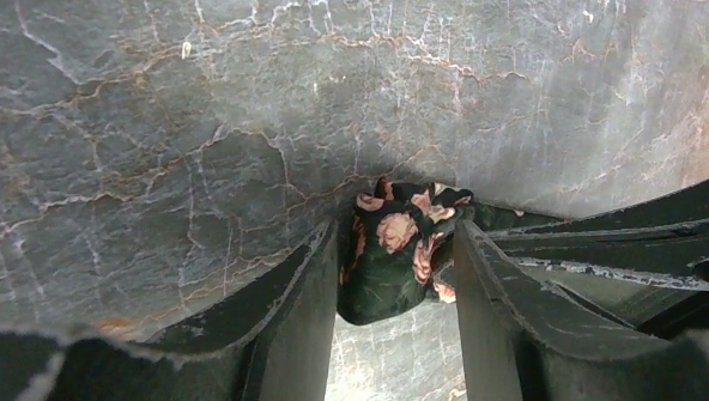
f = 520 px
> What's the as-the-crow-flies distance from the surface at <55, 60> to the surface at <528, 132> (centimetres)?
Around 16.6 cm.
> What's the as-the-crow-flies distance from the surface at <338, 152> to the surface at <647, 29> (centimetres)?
Around 19.9 cm.
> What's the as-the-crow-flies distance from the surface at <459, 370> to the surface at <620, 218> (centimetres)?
Around 10.5 cm.
